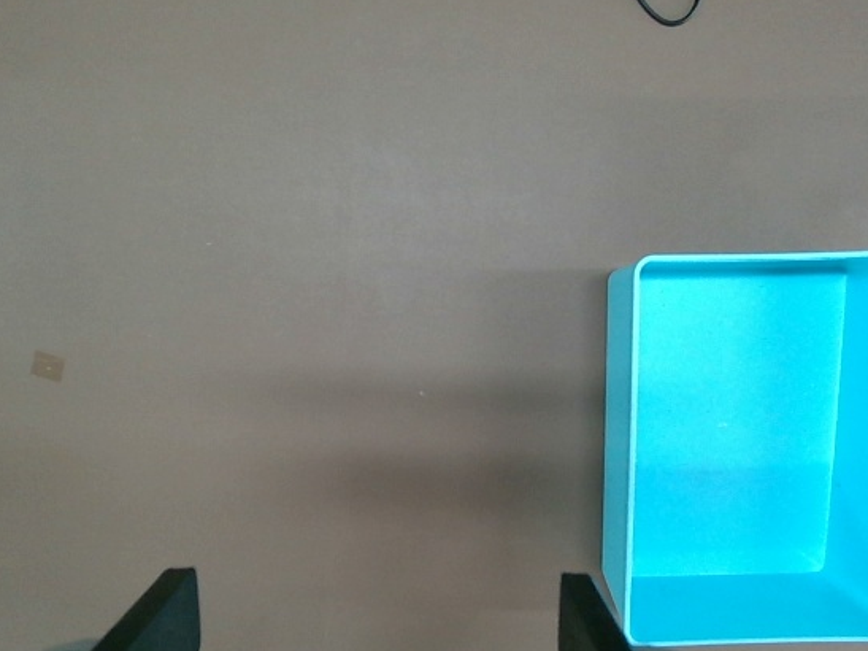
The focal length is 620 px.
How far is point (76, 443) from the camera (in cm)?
58.7
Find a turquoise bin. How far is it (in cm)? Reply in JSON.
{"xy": [768, 373], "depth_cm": 57.6}
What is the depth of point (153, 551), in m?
0.601
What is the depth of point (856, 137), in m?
0.547
